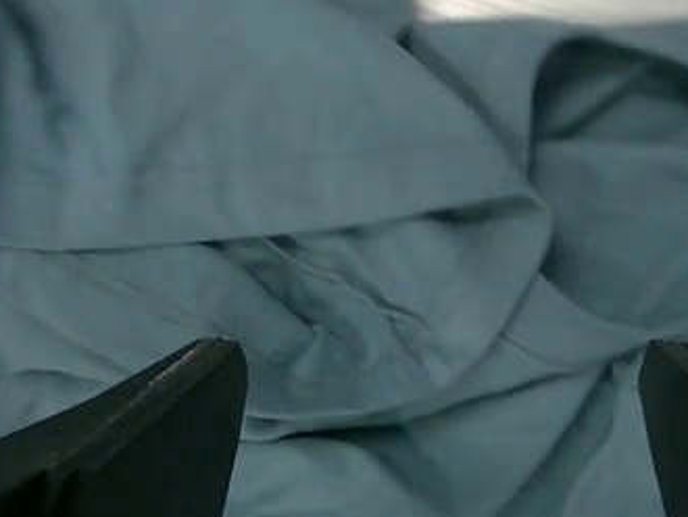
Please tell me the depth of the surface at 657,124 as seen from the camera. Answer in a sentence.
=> The camera sees the surface at 657,124 at a depth of 25.9 cm.
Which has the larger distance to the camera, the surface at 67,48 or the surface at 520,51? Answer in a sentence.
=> Of the surface at 67,48 and the surface at 520,51, the camera is farther from the surface at 67,48.
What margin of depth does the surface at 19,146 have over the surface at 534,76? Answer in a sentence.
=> The additional distance from the camera to the surface at 19,146, beyond the surface at 534,76, is 5.1 cm.
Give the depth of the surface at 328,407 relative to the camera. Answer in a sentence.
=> The distance between the lens and the surface at 328,407 is 26.5 cm.
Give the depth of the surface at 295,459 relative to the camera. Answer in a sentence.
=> The surface at 295,459 appears at a camera distance of 27.7 cm.
